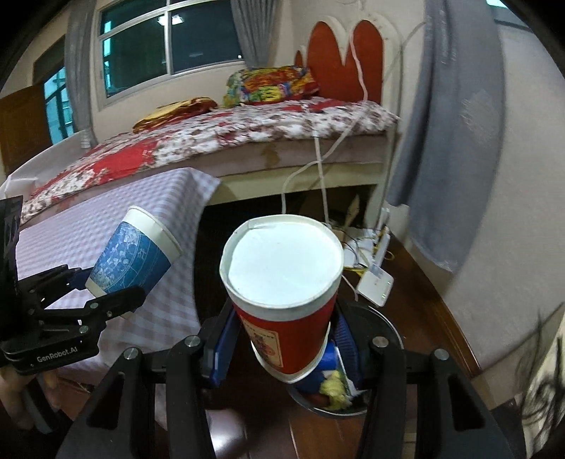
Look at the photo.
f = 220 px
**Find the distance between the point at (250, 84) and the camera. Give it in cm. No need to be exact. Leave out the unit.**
111

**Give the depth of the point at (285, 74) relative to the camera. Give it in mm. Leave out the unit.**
1085

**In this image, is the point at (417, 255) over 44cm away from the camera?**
yep

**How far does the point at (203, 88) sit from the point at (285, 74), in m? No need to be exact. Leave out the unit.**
1.05

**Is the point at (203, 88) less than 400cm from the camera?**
yep

